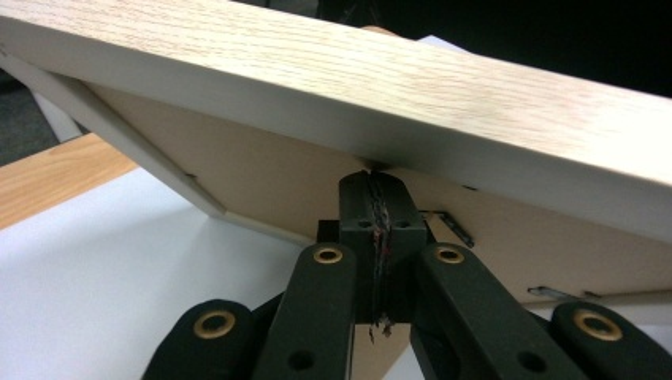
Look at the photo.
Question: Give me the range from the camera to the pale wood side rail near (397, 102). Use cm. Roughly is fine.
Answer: Roughly 7 cm.

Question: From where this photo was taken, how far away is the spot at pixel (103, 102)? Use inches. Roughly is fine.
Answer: Its depth is about 6 in.

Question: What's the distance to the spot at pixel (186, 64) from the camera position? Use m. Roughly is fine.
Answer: 0.08 m, roughly.

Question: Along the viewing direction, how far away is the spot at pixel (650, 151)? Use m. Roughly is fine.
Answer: About 0.07 m from the camera.

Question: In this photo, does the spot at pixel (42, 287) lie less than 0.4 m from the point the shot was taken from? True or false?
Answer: True.

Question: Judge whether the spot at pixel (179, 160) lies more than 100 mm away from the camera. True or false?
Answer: True.

